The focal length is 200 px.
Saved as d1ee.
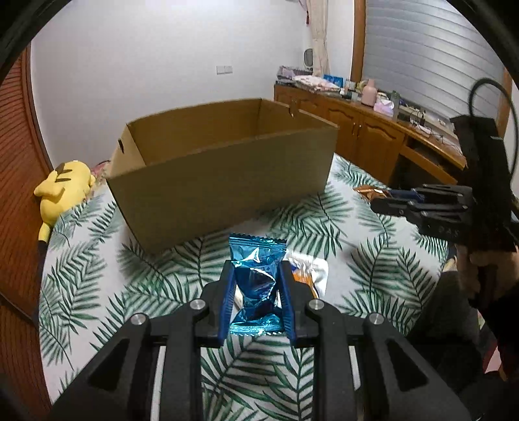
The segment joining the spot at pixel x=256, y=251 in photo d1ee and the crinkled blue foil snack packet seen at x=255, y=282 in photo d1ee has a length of 2 cm.
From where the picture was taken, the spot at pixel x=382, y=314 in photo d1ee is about 18 cm away.
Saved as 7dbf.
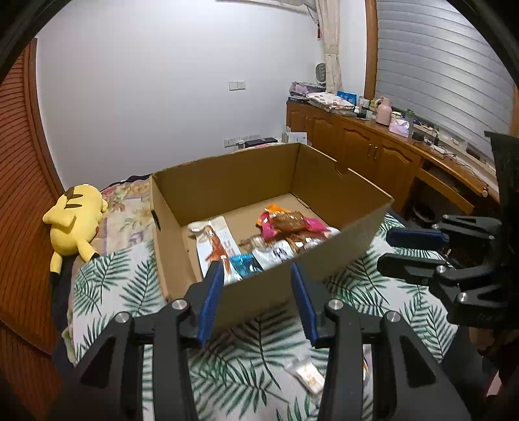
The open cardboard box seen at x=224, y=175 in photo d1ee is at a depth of 21 cm.
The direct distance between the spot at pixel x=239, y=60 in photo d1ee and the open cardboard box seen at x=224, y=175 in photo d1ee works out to 206 cm.
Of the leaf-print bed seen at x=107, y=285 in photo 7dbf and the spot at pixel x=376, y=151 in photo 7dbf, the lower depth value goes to the leaf-print bed seen at x=107, y=285 in photo 7dbf.
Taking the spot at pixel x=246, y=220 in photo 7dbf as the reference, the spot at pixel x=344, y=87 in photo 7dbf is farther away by 124 cm.
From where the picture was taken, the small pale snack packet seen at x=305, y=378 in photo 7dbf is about 16 cm away.
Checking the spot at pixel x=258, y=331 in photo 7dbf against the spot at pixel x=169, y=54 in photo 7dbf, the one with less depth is the spot at pixel x=258, y=331 in photo 7dbf.
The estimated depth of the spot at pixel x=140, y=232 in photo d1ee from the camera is 20 cm.
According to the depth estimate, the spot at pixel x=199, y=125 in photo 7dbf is 174 cm from the camera.
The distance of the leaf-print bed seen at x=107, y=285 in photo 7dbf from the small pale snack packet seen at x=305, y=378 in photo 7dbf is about 33 cm.
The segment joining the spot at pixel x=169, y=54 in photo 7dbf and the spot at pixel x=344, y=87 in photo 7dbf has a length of 173 cm.
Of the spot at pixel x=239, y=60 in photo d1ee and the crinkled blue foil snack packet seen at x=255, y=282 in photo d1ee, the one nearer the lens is the crinkled blue foil snack packet seen at x=255, y=282 in photo d1ee.
